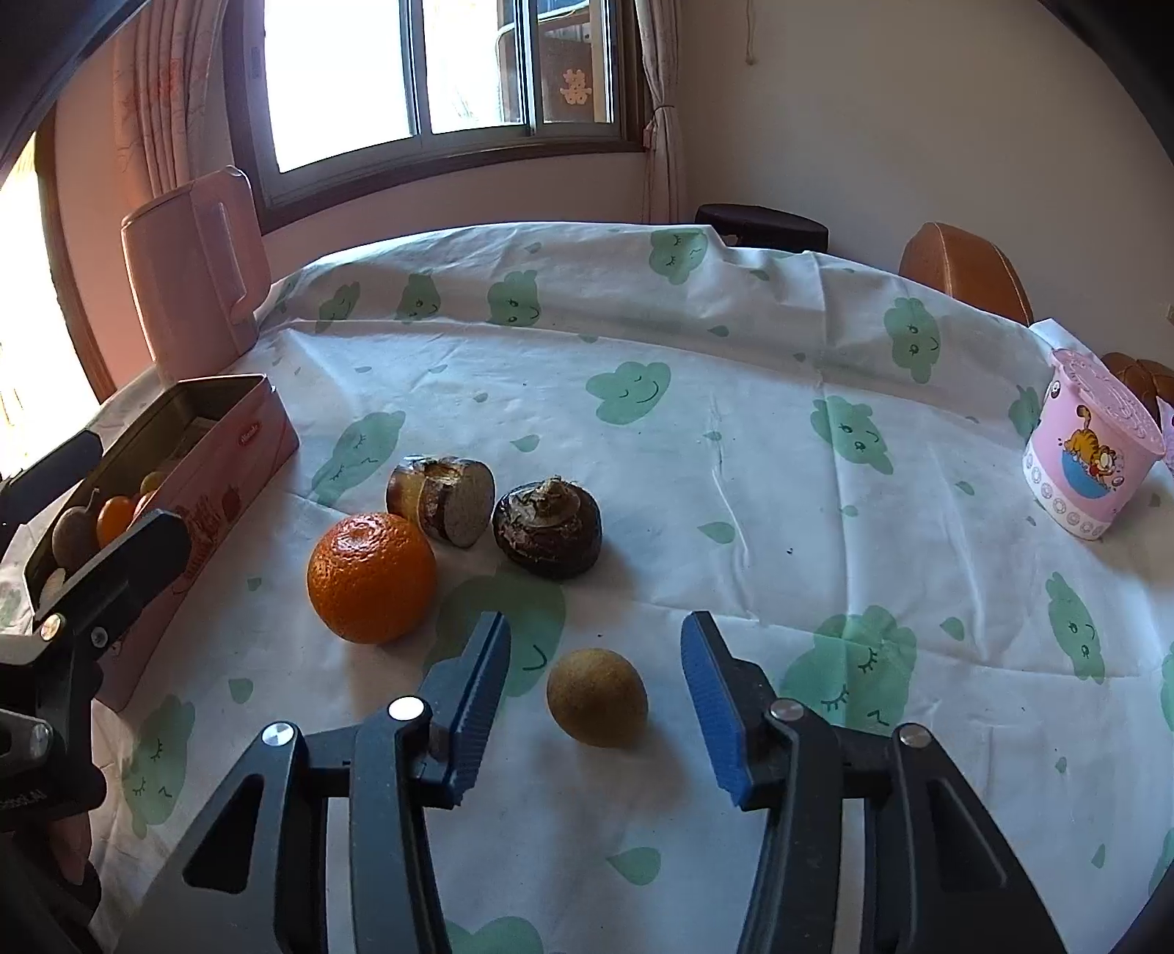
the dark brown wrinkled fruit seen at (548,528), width Probably around 1.5 inches.
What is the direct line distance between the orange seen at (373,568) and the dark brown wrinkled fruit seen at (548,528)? The distance is about 2.3 inches.
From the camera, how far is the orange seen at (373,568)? I'd estimate 4.9 inches.
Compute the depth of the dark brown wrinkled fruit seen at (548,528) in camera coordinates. About 5.9 inches from the camera.
